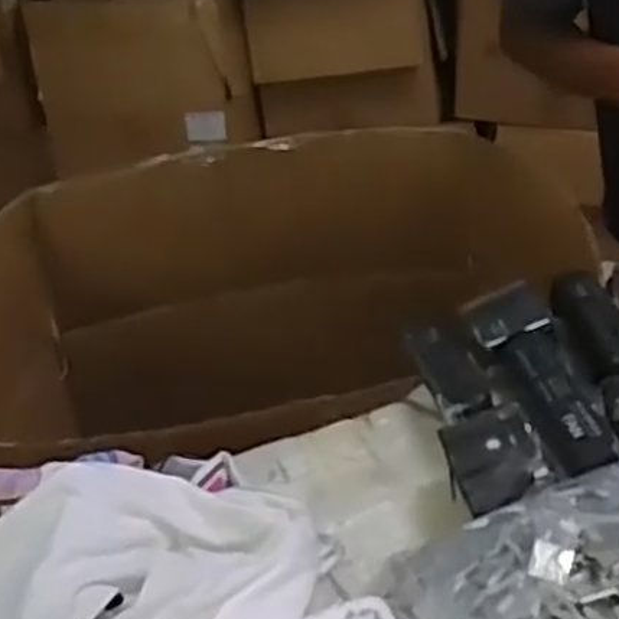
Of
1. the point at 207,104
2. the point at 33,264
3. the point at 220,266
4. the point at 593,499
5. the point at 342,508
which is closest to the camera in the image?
the point at 593,499

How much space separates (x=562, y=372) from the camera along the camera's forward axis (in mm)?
595

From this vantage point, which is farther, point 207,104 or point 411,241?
point 207,104

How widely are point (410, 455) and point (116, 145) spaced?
58.02 inches

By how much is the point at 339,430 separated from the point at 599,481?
0.189 meters

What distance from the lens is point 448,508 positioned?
595mm

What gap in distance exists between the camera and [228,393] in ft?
4.281

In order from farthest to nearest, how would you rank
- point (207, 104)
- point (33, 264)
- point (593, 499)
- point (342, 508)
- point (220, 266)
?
point (207, 104) > point (220, 266) > point (33, 264) > point (342, 508) > point (593, 499)

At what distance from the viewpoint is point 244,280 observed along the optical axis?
1232 millimetres

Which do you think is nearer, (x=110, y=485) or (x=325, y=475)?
(x=110, y=485)

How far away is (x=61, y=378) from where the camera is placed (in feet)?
3.879

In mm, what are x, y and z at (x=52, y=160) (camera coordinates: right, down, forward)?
(-543, -314, 1967)

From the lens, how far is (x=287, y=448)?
657mm

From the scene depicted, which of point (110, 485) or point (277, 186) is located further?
point (277, 186)

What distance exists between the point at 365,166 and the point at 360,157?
0.013m

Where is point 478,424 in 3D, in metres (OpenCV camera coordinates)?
(0.101, 0.068, 0.574)

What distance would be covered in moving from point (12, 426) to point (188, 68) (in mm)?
970

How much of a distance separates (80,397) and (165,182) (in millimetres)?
319

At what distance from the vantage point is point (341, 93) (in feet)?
6.157

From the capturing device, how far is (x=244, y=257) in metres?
1.202

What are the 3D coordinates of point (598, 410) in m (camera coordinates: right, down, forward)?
(0.179, 0.062, 0.592)

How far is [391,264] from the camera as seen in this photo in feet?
3.930

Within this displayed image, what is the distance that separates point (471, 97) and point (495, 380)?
4.128 ft
